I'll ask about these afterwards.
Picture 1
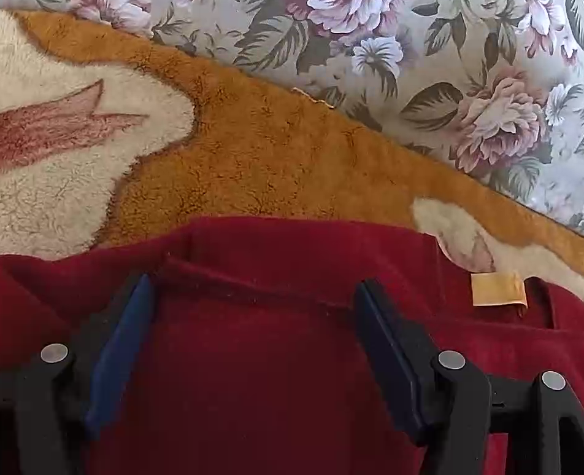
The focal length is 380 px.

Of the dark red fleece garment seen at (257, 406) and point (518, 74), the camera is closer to the dark red fleece garment seen at (257, 406).
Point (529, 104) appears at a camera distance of two hundred twenty-six millimetres.
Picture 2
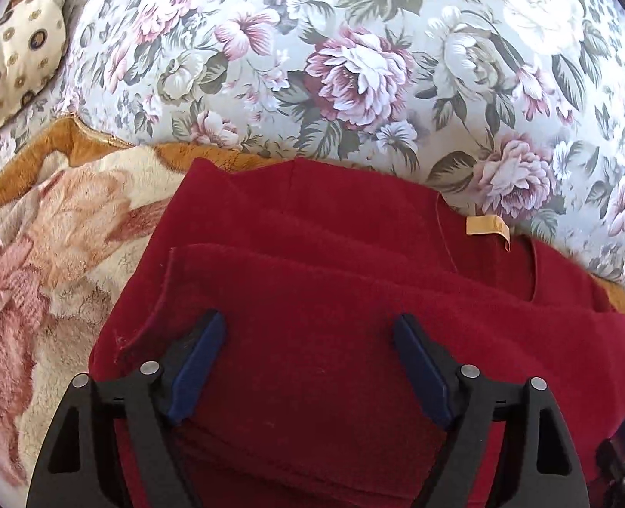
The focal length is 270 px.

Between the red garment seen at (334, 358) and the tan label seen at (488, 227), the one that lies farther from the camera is the tan label.
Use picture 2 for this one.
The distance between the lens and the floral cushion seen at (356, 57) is one hundred fifty-seven millimetres.
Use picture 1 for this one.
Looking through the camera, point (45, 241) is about one hundred ten millimetres away.
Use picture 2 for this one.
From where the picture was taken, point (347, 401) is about ninety millimetres away.
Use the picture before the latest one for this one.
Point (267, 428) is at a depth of one hundred millimetres.
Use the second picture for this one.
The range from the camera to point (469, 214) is one hundred ninety-six millimetres.
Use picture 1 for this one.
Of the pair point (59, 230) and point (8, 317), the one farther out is point (59, 230).
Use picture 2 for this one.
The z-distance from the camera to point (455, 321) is one hundred nine millimetres.
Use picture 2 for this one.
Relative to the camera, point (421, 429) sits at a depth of eighty-two millimetres.
